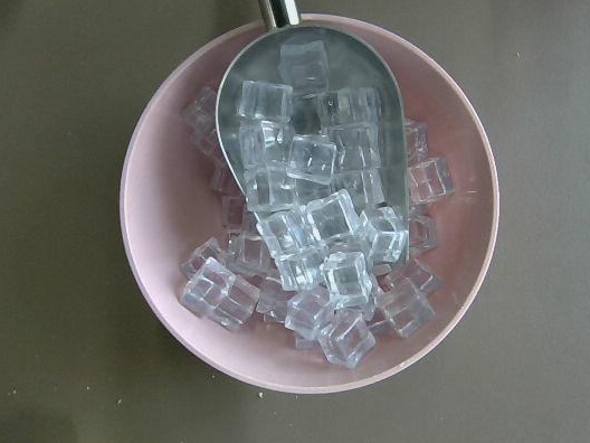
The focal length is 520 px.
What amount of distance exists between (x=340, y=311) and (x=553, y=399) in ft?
0.63

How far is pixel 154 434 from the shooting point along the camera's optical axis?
1.200 ft

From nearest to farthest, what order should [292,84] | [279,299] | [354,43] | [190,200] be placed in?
1. [354,43]
2. [292,84]
3. [279,299]
4. [190,200]

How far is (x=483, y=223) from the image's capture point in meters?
0.28

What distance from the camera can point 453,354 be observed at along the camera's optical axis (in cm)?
36.5

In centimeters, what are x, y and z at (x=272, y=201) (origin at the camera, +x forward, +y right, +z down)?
(28.1, -1.2, -1.1)

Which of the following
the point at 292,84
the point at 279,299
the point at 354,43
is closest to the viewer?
the point at 354,43

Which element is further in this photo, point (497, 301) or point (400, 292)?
point (497, 301)

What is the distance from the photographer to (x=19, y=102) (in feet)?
1.22

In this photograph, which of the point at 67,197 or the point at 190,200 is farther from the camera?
the point at 67,197

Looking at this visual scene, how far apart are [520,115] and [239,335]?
9.84 inches

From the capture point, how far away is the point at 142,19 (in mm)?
373

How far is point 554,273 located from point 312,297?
19.4cm

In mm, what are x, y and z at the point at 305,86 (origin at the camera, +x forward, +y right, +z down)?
(281, 6, -73)

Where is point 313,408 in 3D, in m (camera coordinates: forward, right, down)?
(0.365, 0.013, 0.132)

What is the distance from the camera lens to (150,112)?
27.3 cm

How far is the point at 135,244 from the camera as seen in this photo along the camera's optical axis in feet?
0.90

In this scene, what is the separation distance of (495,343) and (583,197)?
124mm

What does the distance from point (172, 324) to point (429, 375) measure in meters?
0.19

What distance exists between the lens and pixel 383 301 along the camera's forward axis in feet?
0.96

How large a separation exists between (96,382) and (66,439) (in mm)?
45

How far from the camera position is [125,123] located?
0.37 metres

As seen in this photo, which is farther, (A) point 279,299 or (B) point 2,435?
(B) point 2,435
